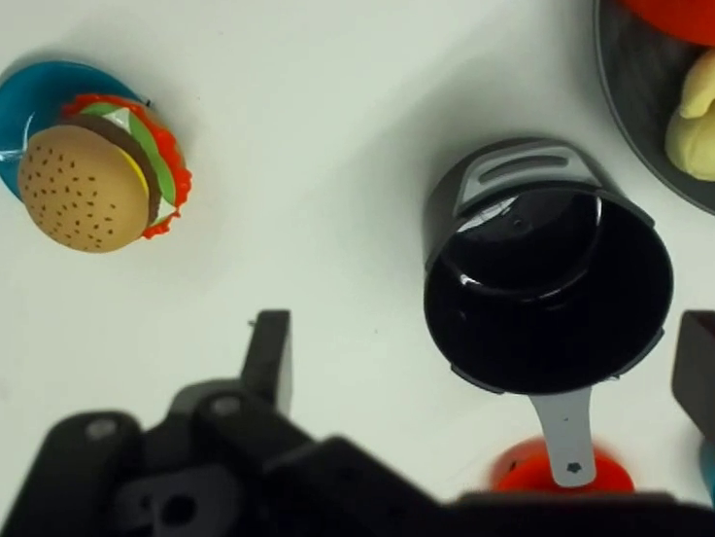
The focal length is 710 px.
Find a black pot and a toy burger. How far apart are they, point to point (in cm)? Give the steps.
Black pot: pixel (549, 267), depth ≈ 39.8 cm
Toy burger: pixel (104, 179), depth ≈ 32.5 cm
Gap in the image plane ≈ 22.8 cm
Depth gap = 39.8 - 32.5 = 7.3 cm
Distance = √(gap in the image plane² + depth gap²) = √(22.8² + 7.3²) = 23.9 cm
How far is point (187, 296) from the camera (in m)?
0.44
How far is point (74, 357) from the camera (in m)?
0.47
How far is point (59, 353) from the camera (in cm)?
46.6
